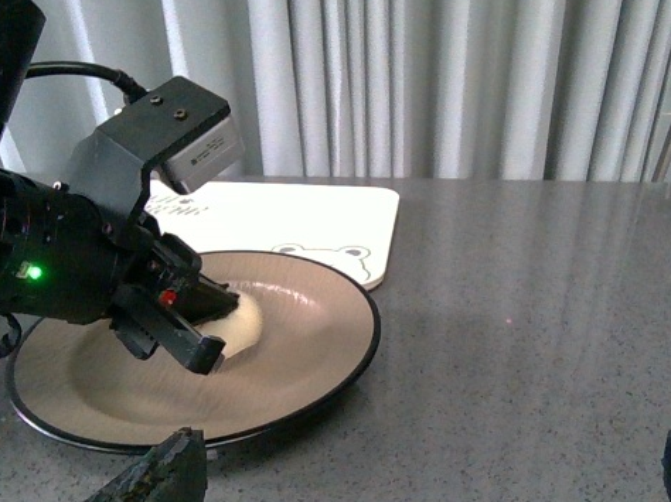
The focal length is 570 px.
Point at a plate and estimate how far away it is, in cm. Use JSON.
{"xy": [292, 357], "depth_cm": 37.6}
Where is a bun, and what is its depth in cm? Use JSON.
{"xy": [247, 321], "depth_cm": 34.9}
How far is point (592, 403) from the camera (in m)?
0.364
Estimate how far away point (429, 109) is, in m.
0.768
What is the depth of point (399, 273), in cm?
52.6
